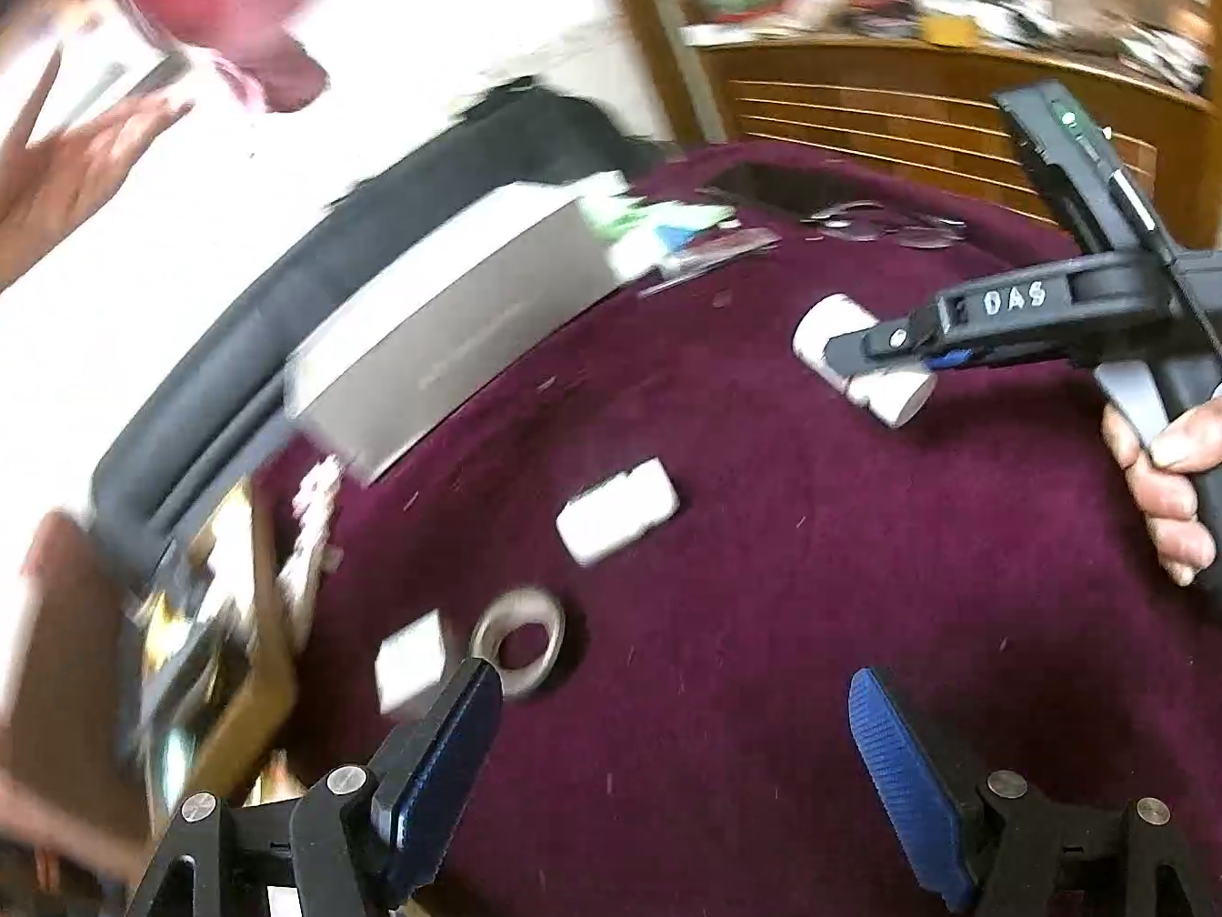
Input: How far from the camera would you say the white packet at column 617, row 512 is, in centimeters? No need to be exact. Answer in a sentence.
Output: The camera sees the white packet at column 617, row 512 at a depth of 29cm.
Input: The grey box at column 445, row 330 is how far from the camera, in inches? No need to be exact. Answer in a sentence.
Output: In this image, the depth of the grey box at column 445, row 330 is roughly 16in.
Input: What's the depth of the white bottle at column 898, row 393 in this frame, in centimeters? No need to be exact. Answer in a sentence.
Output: The white bottle at column 898, row 393 sits 22cm from the camera.
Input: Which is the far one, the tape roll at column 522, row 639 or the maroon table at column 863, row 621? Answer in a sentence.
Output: From the camera's viewpoint, the farther of the tape roll at column 522, row 639 and the maroon table at column 863, row 621 is the tape roll.
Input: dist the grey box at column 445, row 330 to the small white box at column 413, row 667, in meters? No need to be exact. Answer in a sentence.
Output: The Euclidean distance from the grey box at column 445, row 330 to the small white box at column 413, row 667 measures 0.27m.
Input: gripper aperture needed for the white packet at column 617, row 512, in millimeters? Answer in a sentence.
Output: A gripper closing on the white packet at column 617, row 512 needs an opening of about 37mm.
